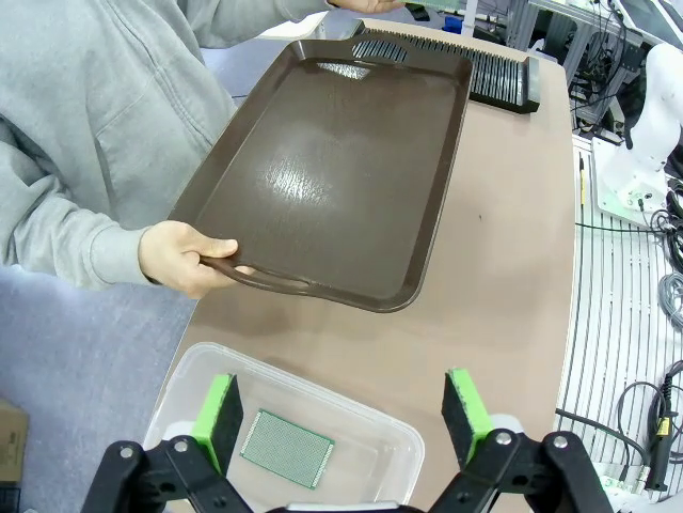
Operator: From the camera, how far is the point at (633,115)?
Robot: About 166.9 centimeters.
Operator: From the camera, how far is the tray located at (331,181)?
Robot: About 47.8 centimeters.
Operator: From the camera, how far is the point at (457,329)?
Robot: About 56.2 centimeters.
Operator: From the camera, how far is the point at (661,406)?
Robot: About 57.4 centimeters.
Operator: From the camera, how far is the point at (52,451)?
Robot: About 120.3 centimeters.
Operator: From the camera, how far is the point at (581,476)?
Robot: About 7.5 centimeters.
